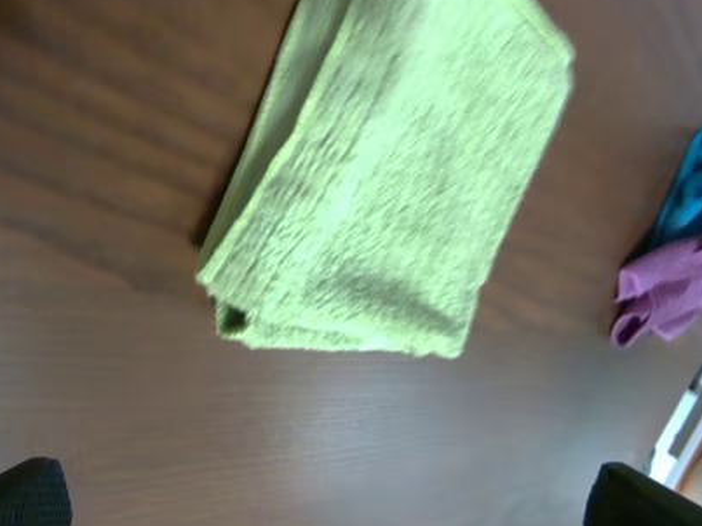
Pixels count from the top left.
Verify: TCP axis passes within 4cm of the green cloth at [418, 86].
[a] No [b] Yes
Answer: a
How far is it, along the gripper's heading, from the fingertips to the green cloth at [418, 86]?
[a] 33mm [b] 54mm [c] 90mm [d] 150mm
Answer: d
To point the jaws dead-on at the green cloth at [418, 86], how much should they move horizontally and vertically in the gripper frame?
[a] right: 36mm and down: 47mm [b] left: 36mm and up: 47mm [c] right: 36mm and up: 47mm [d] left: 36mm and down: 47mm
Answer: c
